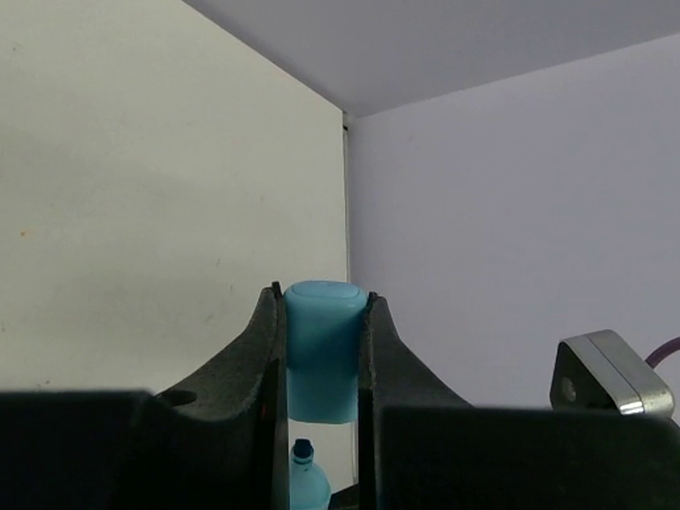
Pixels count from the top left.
1. How far is the point at (177, 24) from where the picture was taken?
57.7 centimetres
2. Give an estimate of the distance between the point at (572, 191) and the point at (177, 24).
56.5 centimetres
3. Give the depth of the point at (376, 260) relative to the camera.
87.7 centimetres
4. Which of these two is further from the camera: the point at (150, 104), the point at (318, 257)?
the point at (318, 257)
